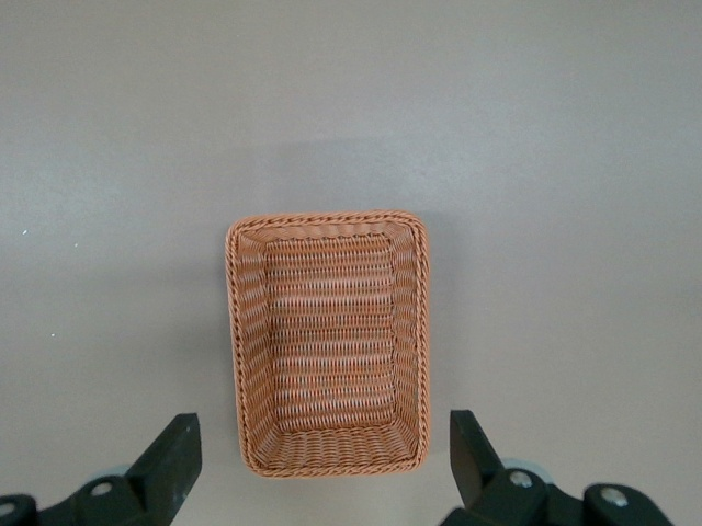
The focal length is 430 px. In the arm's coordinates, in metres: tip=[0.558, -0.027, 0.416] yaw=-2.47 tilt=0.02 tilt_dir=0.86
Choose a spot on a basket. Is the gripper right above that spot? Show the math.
Basket: pixel (330, 287)
Spot straight below the gripper: (349, 272)
Error right in the image ≈ -0.026 m
Error up in the image ≈ -0.019 m
Image right, in the arm's axes = (cos(yaw), sin(yaw)) = (cos(-2.47), sin(-2.47)) = (-0.783, -0.622)
Image up, in the arm's axes = (-sin(yaw), cos(yaw)) = (0.622, -0.783)
Move = error right * image right + error up * image up = -0.026 * (-0.783, -0.622) + (-0.019) * (0.622, -0.783) = (0.009, 0.031) m
Target = tip + move = (0.558, -0.027) + (0.009, 0.031) = (0.567, 0.004) m
Distance to move = sqrt(0.009^2 + 0.031^2) = 0.032 m
Lined up (within 0.02 m)? 0.032 >= 0.02, so no
